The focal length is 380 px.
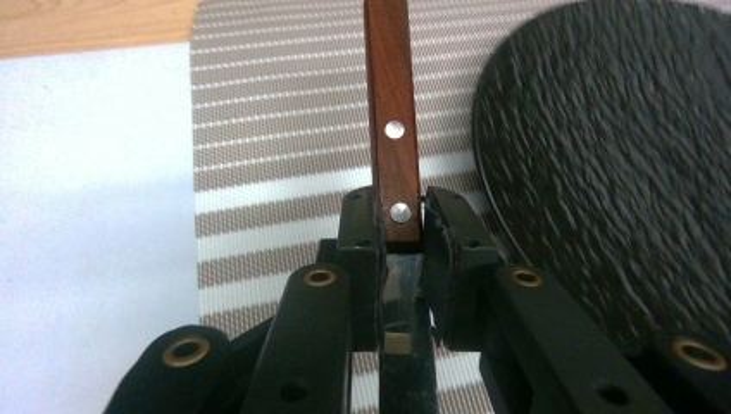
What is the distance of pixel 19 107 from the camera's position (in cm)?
18.8

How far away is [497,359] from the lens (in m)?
0.071

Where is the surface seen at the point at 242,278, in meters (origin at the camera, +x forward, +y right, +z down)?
(0.157, -0.052, 0.030)

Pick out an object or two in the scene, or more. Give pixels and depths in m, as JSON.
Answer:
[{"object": "riveted wooden handle", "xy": [392, 104], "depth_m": 0.100}]

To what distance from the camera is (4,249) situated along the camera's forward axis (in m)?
0.158

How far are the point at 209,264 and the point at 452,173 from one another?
11.8cm

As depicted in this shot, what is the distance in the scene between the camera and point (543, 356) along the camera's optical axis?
0.172 ft

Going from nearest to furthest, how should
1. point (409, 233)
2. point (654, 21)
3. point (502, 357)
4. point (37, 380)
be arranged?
point (502, 357) < point (409, 233) < point (37, 380) < point (654, 21)

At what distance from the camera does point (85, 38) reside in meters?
0.236

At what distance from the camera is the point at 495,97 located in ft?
0.580

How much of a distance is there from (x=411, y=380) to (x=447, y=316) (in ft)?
0.054

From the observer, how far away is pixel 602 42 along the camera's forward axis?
0.657 feet

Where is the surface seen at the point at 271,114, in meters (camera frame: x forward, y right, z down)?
(0.193, -0.049, -0.048)

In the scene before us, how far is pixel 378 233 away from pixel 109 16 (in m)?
0.269

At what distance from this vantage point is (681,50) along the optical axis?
7.91 inches

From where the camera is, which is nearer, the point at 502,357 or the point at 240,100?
the point at 502,357

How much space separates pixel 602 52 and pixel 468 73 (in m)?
0.071

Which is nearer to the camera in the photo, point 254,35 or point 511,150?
point 511,150
